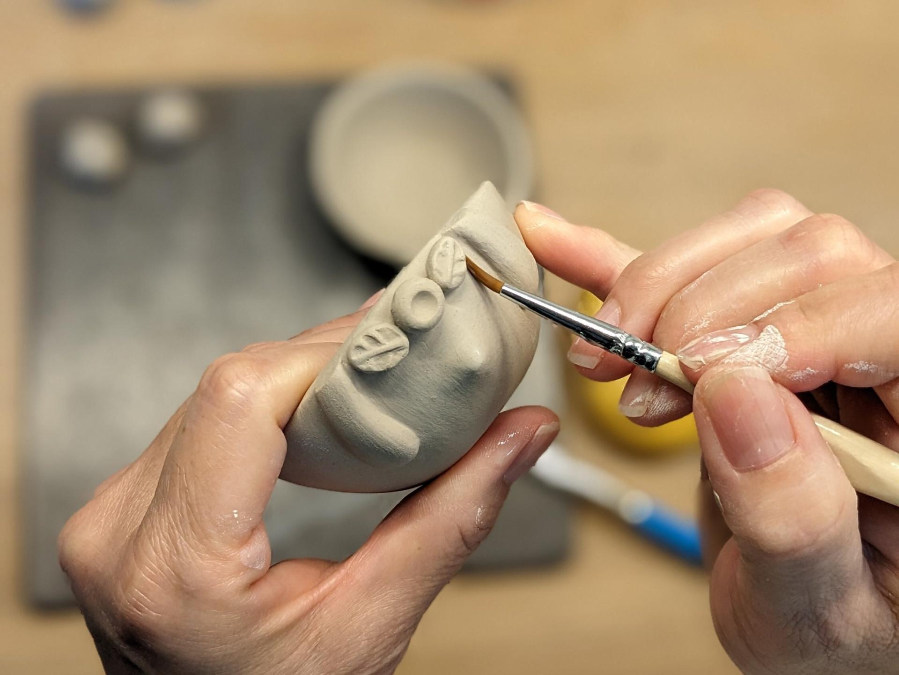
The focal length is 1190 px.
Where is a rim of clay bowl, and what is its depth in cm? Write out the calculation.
Location: (390, 85)
Edge pixels: (309, 171), (518, 108)
Span in the image = √((518 − 309)² + (171 − 108)²) = 218 px
Actual span ≈ 8.6 cm
Distance from the camera = focal length × actual span / span in the image = 1190 × 8.6 / 218 = 46.9 cm
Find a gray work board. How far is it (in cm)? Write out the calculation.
Location: (192, 311)
Edge pixels: (31, 149), (539, 563)
Span in the image = √((539 − 31)² + (563 − 149)²) = 655 px
Actual span ≈ 27.0 cm
Distance from the camera = focal length × actual span / span in the image = 1190 × 27.0 / 655 = 49.1 cm
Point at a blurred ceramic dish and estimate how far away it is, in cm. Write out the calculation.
Location: (414, 154)
Edge pixels: (314, 191), (518, 112)
Span in the image = √((518 − 314)² + (191 − 112)²) = 219 px
Actual span ≈ 8.8 cm
Distance from the camera = focal length × actual span / span in the image = 1190 × 8.8 / 219 = 47.8 cm
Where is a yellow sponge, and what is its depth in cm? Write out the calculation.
Location: (618, 422)
Edge pixels: (577, 307), (663, 453)
Span in the image = √((663 − 577)² + (453 − 307)²) = 169 px
Actual span ≈ 6.5 cm
Distance from the camera = focal length × actual span / span in the image = 1190 × 6.5 / 169 = 45.8 cm
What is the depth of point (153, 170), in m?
0.50
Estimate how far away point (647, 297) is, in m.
0.34
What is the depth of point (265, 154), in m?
0.50
